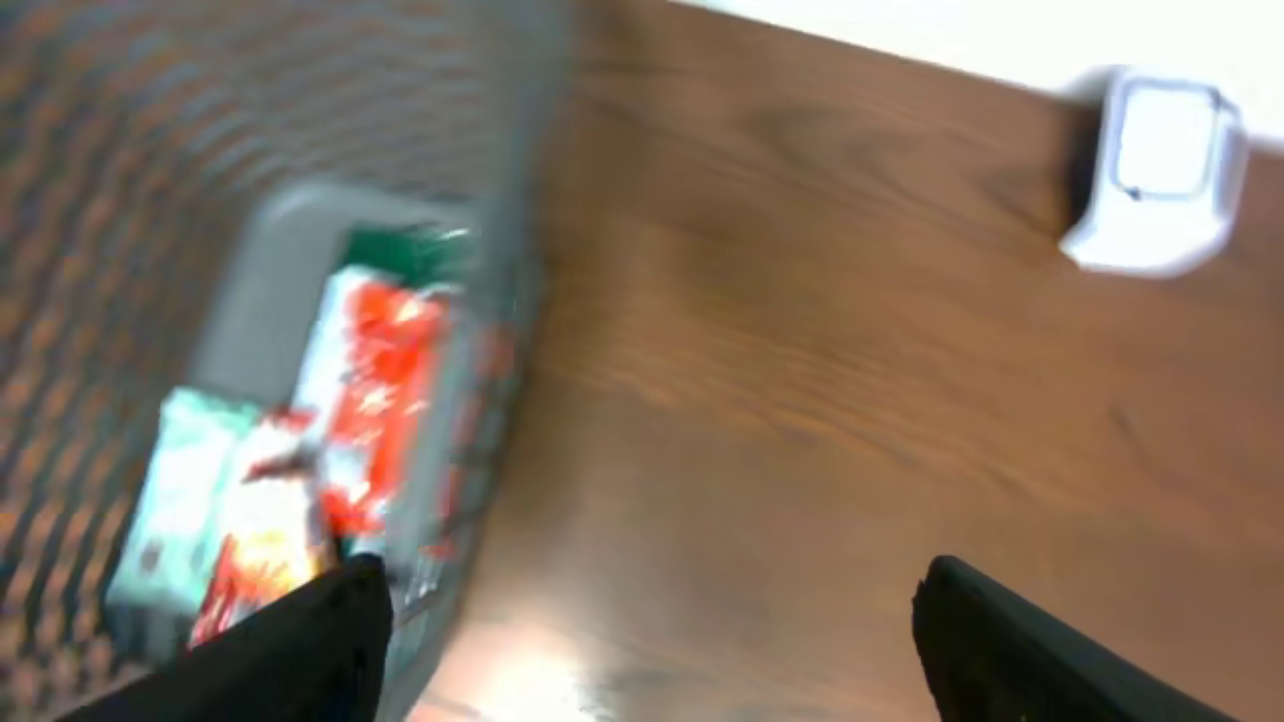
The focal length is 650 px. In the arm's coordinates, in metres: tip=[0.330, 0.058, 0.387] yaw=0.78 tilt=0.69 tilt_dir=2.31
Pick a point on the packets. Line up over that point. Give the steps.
Packets: at (372, 402)
Where the gripper would land: (624, 531)
Offset right in the picture ≈ -0.172 m
Offset up in the picture ≈ 0.084 m
Picture right, in the arm's axes = (cos(yaw), sin(yaw)) = (cos(0.78), sin(0.78)) = (0.711, 0.703)
Picture up, in the arm's axes = (-sin(yaw), cos(yaw)) = (-0.703, 0.711)
Move = offset right × picture right + offset up × picture up = -0.172 × (0.711, 0.703) + 0.084 × (-0.703, 0.711) = (-0.181, -0.061) m
Target = tip + move = (0.330, 0.058) + (-0.181, -0.061) = (0.149, -0.003) m
Distance to move = √((-0.181)² + (-0.061)²) = 0.191 m
Lined up before the move (within 0.02 m)? 0.191 ≥ 0.02, so no
